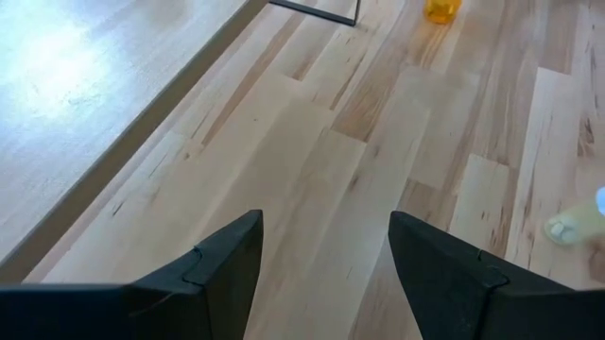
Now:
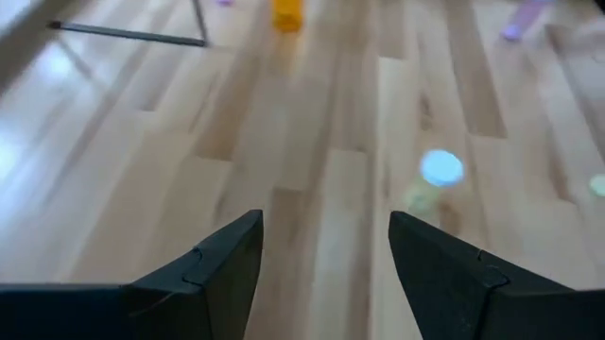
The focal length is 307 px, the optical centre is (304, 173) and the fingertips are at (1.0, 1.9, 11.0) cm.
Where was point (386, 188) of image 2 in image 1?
[527, 208]
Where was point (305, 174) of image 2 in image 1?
[441, 172]
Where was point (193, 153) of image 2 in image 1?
[332, 128]
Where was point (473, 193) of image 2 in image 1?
out of view
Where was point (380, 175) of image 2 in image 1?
[521, 193]
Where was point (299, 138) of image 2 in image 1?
[438, 135]
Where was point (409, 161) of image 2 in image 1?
[559, 186]
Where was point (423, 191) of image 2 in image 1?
[573, 222]
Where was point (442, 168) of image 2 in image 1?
out of view
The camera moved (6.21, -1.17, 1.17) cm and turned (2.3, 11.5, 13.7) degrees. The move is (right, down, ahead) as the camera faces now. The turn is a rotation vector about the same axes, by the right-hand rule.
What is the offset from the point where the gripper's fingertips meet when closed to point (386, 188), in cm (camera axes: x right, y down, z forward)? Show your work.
In image 1: (527, 208)
Lens distortion: small
Without the rotation = (527, 208) rotated by (-2.3, -11.5, -13.7) degrees = (448, 175)
Parallax in x = 448 − 386 = 62 px
Pixels from centre = 448 − 304 = 144 px
Depth = (focal length × move right − pixels from centre × move ahead) ÷ parallax = (307 × 6.21 − 144 × 1.17) ÷ 62 = (1906.47 − 168.48) ÷ 62 = 1737.99 ÷ 62 = 28.0 cm
Right of the camera = (x − centre x) × depth ÷ focal length = (386 − 304) × 28.0 ÷ 307 = 7.5 cm
Down from the camera = (y − centre y) × depth ÷ focal length = (188 − 173) × 28.0 ÷ 307 = 1.4 cm
Offset = (right, down, depth) − fingertips = (7.5, 1.4, 28.0) − (1.0, 1.9, 11.0) = (6.5, -0.5, 17.0) cm
Between the fingers? no
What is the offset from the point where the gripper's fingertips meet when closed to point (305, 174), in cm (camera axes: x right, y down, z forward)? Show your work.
In image 1: (441, 172)
Lens distortion: small
Without the rotation = (441, 172) rotated by (-2.3, -11.5, -13.7) degrees = (370, 161)
Parallax in x = 370 − 305 = 65 px
Pixels from centre = 370 − 304 = 66 px
Depth = (focal length × move right − pixels from centre × move ahead) ÷ parallax = (307 × 6.21 − 66 × 1.17) ÷ 65 = (1906.47 − 77.22) ÷ 65 = 1829.25 ÷ 65 = 28.1 cm
Right of the camera = (x − centre x) × depth ÷ focal length = (305 − 304) × 28.1 ÷ 307 = 0.1 cm
Down from the camera = (y − centre y) × depth ÷ focal length = (174 − 173) × 28.1 ÷ 307 = 0.1 cm
Offset = (right, down, depth) − fingertips = (0.1, 0.1, 28.1) − (1.0, 1.9, 11.0) = (-0.9, -1.8, 17.1) cm
Between the fingers? no
